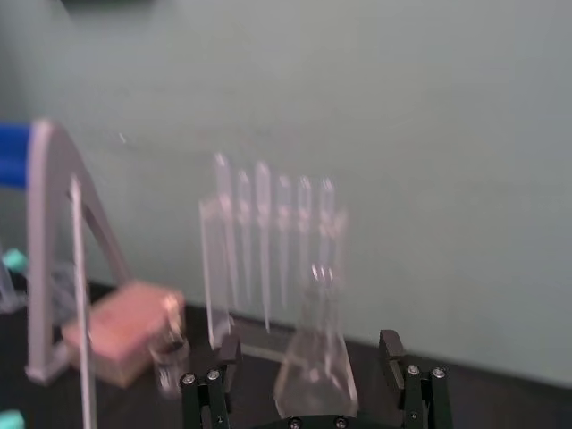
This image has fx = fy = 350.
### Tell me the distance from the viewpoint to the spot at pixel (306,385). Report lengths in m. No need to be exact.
0.35

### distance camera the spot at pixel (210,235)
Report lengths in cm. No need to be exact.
41

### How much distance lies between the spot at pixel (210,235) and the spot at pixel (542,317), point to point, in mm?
607

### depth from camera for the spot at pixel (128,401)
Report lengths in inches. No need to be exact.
15

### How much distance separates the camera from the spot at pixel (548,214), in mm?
570

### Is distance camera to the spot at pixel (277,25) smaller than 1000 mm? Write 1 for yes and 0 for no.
1

